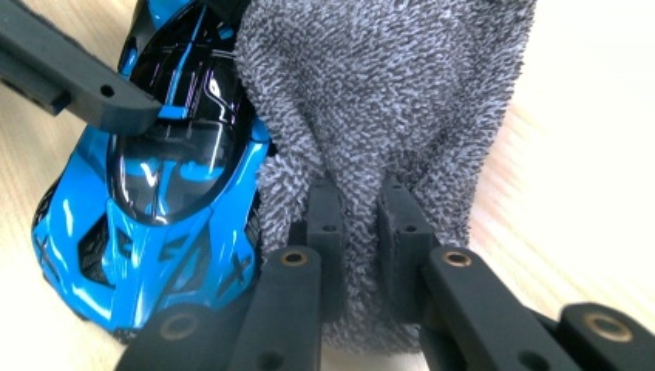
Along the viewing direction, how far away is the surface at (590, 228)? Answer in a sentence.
The distance between the camera and the surface at (590, 228) comes out to 12.8 cm.
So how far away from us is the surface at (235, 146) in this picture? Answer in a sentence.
The camera is separated from the surface at (235, 146) by 10.6 cm.
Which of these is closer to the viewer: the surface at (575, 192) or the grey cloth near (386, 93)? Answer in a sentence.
The nearer to the camera, of the surface at (575, 192) and the grey cloth near (386, 93), is the grey cloth near (386, 93).
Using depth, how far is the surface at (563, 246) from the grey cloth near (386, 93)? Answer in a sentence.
The direct distance between the surface at (563, 246) and the grey cloth near (386, 93) works out to 9.5 cm.
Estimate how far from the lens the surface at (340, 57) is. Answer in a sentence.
The distance between the camera and the surface at (340, 57) comes out to 8.6 cm.
